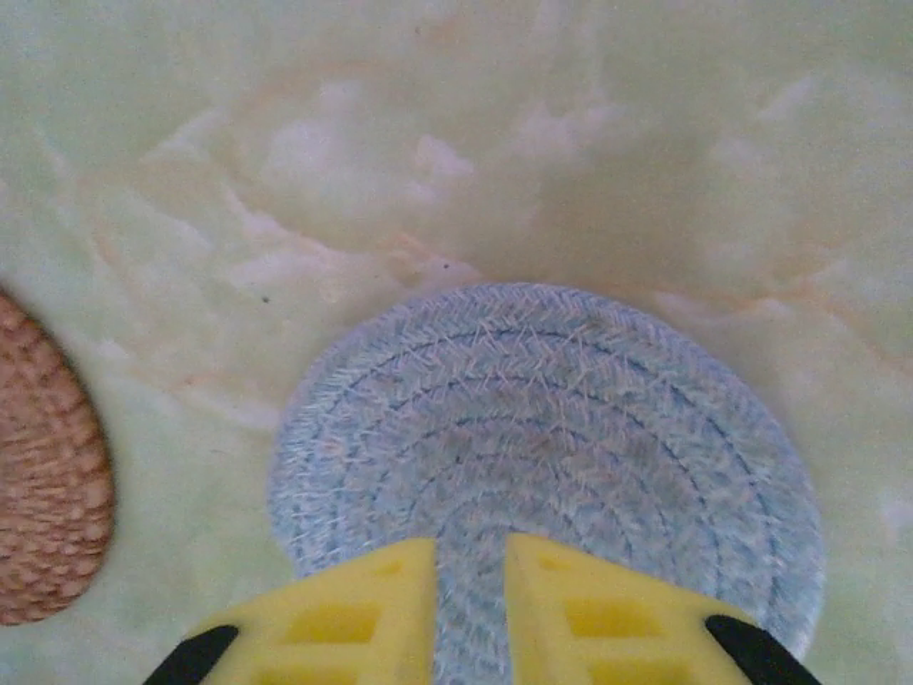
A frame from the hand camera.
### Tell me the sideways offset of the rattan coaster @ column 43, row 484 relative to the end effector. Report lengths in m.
Left: 0.109 meters.

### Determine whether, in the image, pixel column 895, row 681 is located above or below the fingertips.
Below.

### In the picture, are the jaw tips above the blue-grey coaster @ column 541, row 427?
No.

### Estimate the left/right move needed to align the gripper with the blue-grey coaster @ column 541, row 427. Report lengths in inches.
Right: 0.5 inches.

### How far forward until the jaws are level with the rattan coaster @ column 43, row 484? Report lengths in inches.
Approx. 1.7 inches.

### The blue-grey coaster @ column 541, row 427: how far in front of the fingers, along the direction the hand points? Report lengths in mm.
Approx. 19 millimeters.

